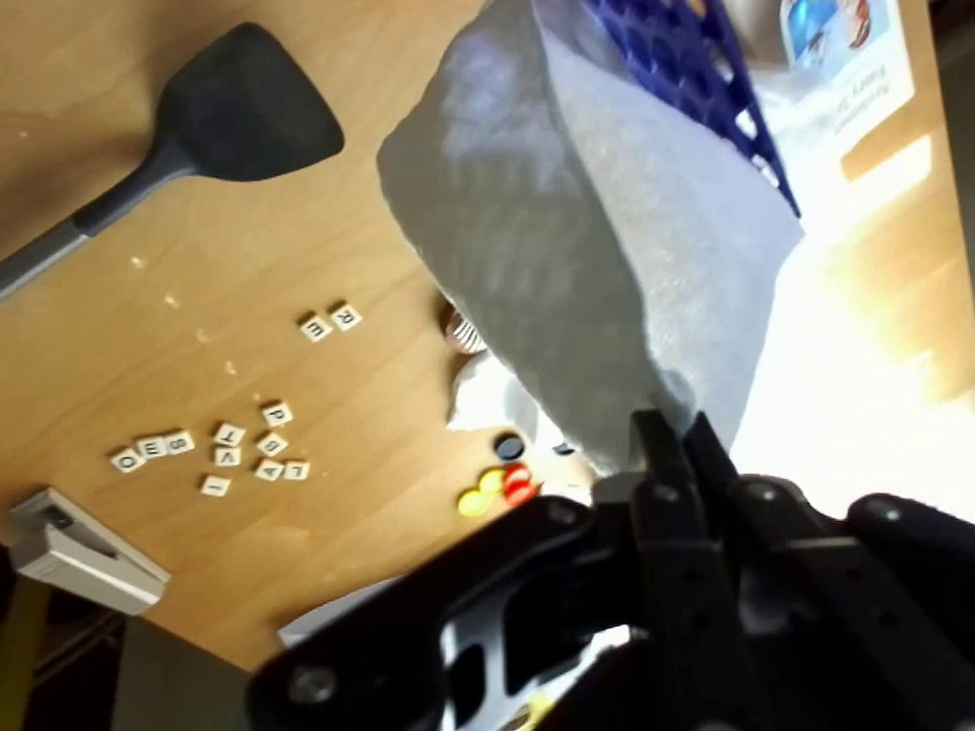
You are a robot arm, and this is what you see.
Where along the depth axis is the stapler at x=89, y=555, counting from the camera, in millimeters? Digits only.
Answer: 620
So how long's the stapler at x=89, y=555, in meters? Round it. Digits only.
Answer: 0.14
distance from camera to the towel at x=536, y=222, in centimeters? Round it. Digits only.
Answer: 18
